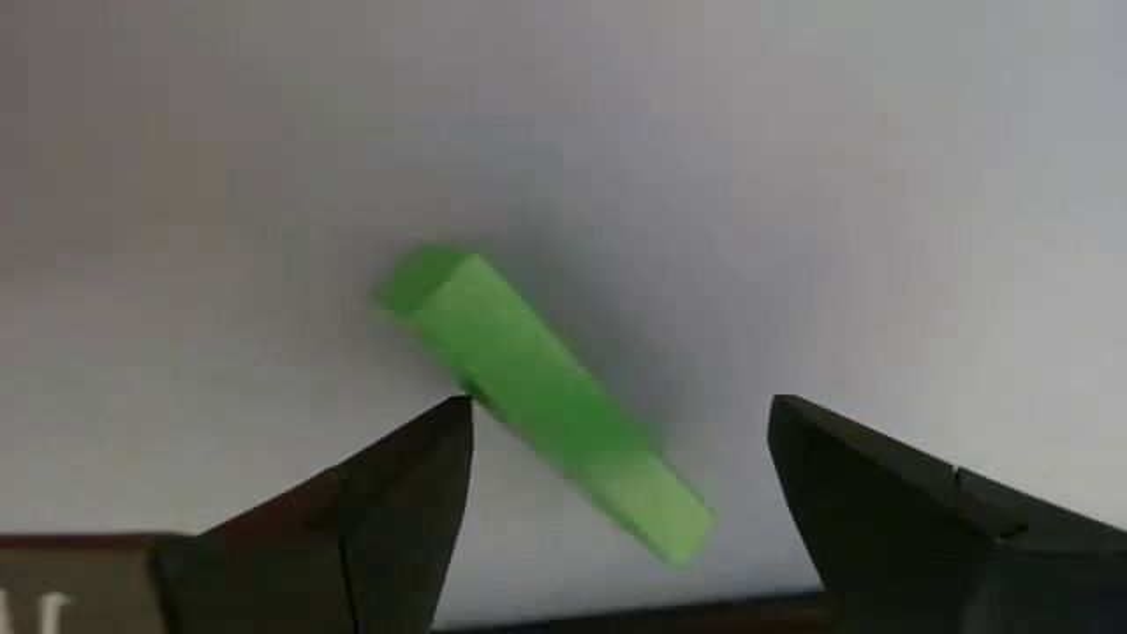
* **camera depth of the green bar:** 3.7 in
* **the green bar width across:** 0.6 in
